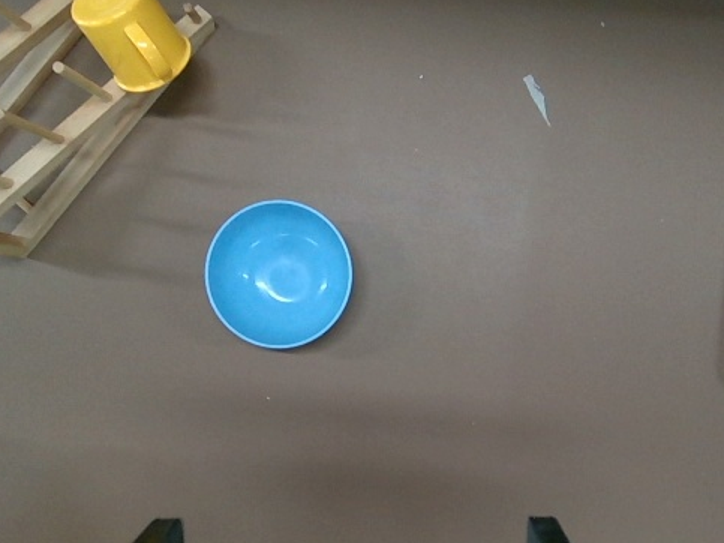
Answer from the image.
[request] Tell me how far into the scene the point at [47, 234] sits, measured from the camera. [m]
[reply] Estimated at 0.607 metres.
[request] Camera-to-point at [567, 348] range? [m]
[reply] About 0.561 metres.
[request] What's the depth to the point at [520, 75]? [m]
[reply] 0.574 metres, roughly.
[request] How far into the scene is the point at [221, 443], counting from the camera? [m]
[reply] That's 0.584 metres.
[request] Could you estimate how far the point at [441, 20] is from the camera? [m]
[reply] It's about 0.582 metres away.
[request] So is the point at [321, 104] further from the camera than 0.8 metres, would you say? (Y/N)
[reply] N
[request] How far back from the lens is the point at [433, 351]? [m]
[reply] Its depth is about 0.571 metres.
